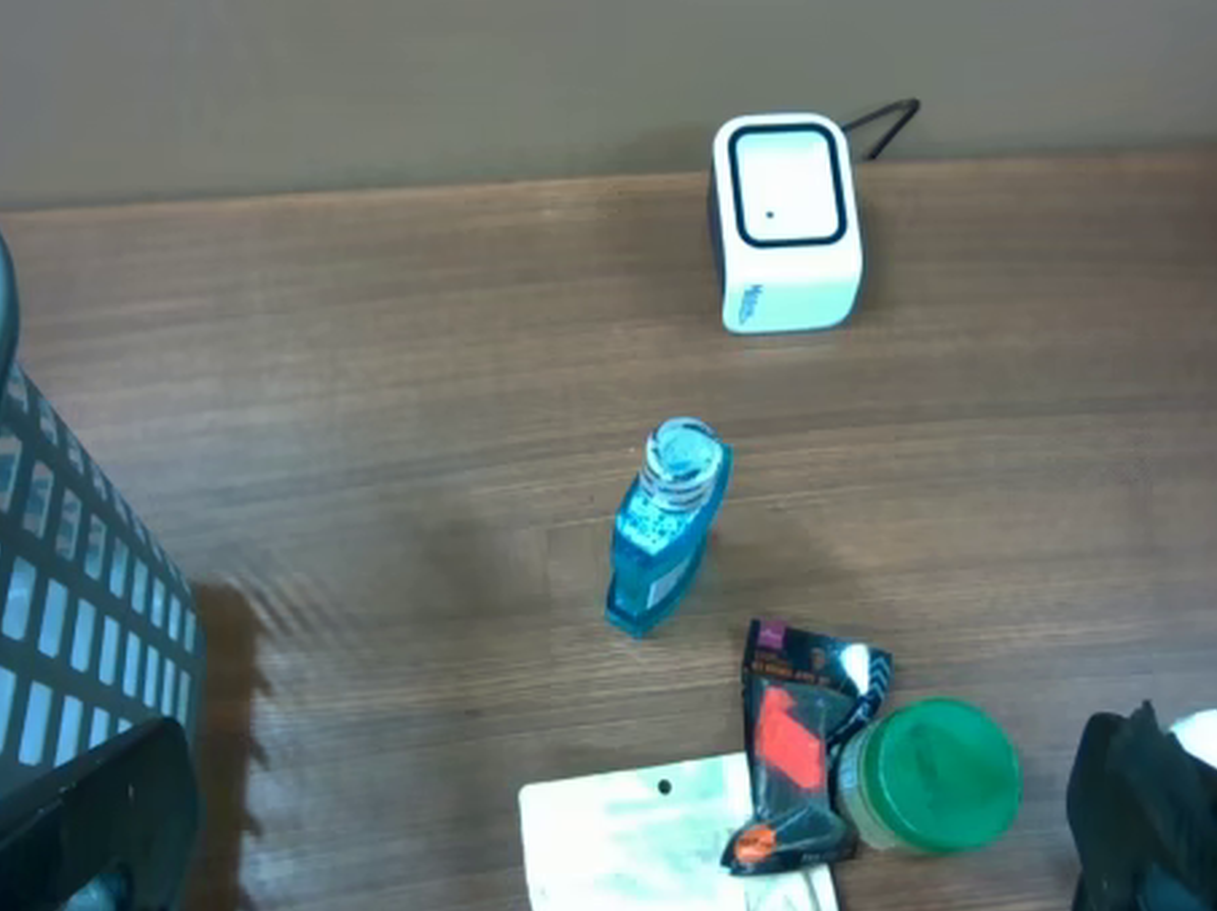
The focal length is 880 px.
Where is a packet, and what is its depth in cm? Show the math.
Position in the image: (818, 678)
Opposite edges: (783, 869), (822, 636)
Apparent span = √((822 - 783)² + (869 - 636)²) = 236 px
Real span ≈ 12.3 cm
Depth = focal length × real span / apparent span = 880 × 12.3 / 236 = 45.9 cm
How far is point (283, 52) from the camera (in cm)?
55.2
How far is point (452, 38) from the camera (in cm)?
55.6
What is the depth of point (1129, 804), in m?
0.08
